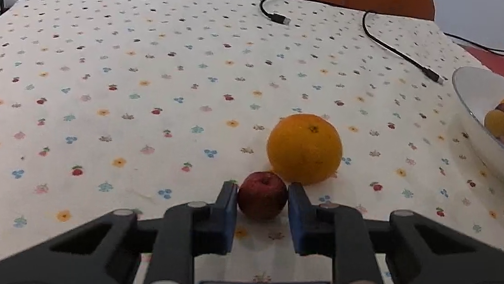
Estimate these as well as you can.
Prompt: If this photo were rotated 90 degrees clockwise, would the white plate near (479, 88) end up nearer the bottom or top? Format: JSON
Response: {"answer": "bottom"}

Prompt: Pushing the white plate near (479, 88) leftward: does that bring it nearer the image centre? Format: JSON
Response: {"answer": "yes"}

